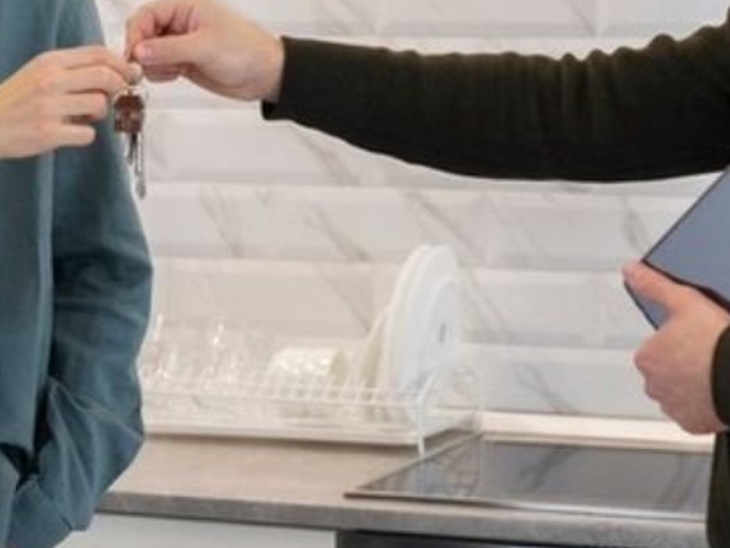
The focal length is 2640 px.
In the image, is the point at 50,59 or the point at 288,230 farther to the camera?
the point at 288,230

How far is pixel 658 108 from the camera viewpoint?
8.18ft

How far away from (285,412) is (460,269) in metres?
0.35

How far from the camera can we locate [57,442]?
2425mm

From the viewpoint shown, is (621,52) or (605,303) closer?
(621,52)

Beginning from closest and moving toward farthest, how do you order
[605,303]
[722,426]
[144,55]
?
1. [722,426]
2. [144,55]
3. [605,303]

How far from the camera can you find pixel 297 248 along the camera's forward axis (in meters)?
3.66

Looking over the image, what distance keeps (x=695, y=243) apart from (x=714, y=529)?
0.25 metres

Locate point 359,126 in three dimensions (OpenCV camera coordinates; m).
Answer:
(-0.01, -0.14, 2.55)

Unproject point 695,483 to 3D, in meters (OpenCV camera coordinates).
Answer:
(0.39, 0.25, 3.23)

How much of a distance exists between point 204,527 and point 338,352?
0.42 metres

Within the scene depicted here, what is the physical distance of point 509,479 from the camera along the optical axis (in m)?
3.23

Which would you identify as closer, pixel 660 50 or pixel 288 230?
pixel 660 50

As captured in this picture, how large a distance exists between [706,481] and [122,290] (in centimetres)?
101

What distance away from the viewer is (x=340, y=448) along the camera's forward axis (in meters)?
3.42

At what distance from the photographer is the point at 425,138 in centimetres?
255

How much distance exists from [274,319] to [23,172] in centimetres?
129

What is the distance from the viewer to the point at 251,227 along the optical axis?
3.67 metres

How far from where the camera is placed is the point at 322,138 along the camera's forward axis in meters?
3.64

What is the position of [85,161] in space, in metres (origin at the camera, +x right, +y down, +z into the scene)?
(-0.26, -0.11, 2.50)

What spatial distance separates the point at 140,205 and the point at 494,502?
86 cm

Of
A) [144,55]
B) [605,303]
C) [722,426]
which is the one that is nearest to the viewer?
[722,426]

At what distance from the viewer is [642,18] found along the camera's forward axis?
353 centimetres
